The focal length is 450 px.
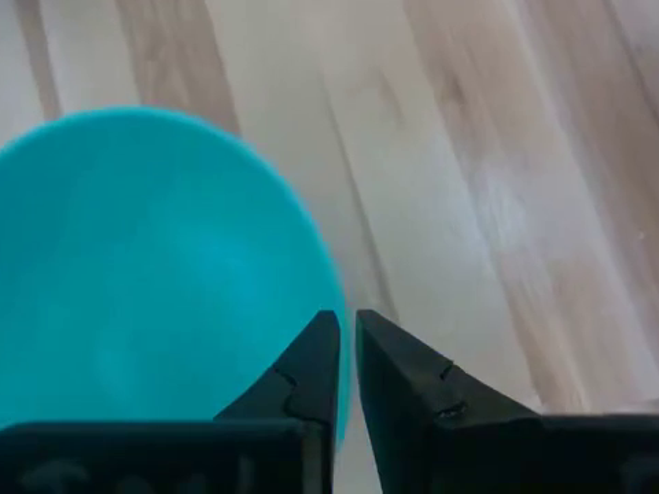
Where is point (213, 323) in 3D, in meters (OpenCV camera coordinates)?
(-0.049, 0.032, 0.184)

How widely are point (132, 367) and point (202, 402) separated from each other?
1.29 inches

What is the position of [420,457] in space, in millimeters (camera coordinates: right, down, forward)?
(12, 28, 60)

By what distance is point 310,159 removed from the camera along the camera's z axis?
7.92 inches

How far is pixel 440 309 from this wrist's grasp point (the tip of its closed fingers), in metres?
0.089

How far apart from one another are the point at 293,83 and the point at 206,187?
0.079 meters

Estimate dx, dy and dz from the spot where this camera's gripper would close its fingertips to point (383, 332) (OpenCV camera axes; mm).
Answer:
(7, -2, -19)

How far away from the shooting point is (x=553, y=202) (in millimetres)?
186

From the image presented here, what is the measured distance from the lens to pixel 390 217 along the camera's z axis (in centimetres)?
19.4

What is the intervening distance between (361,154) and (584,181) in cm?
9.0

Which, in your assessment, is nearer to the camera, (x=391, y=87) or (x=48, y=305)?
(x=48, y=305)

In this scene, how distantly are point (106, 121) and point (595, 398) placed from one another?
201 millimetres

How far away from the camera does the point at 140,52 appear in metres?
0.218

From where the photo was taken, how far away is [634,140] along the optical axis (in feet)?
0.605

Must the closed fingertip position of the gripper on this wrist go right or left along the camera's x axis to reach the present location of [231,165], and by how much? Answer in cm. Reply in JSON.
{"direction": "left", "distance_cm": 3.5}

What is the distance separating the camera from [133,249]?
0.572ft

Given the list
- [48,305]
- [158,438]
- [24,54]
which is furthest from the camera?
[24,54]

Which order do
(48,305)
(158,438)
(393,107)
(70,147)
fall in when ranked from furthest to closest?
(393,107) → (48,305) → (70,147) → (158,438)

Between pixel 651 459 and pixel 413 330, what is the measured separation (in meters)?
0.152

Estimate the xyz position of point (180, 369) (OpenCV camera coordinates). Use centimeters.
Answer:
(-6.3, 5.2, 18.4)

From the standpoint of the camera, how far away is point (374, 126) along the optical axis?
199 millimetres

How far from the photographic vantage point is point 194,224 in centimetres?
17.1

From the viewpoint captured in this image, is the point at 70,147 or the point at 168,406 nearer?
the point at 70,147

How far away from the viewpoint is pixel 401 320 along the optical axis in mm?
189

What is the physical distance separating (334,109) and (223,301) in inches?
3.87

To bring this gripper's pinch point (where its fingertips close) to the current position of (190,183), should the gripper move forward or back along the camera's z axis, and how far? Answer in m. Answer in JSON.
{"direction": "forward", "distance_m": 0.045}
